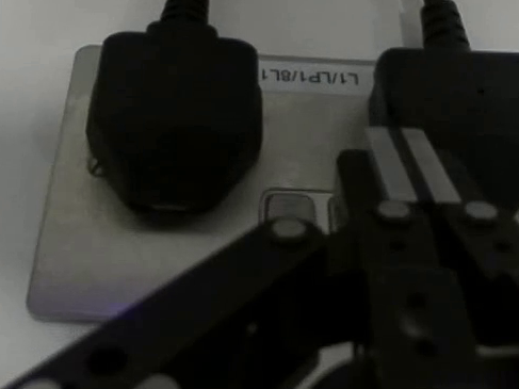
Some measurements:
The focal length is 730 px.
For the plug at (174, 114), the width is 5.2 centimeters.
Judging by eye, the plug at (174, 114) is 18.6 centimeters from the camera.
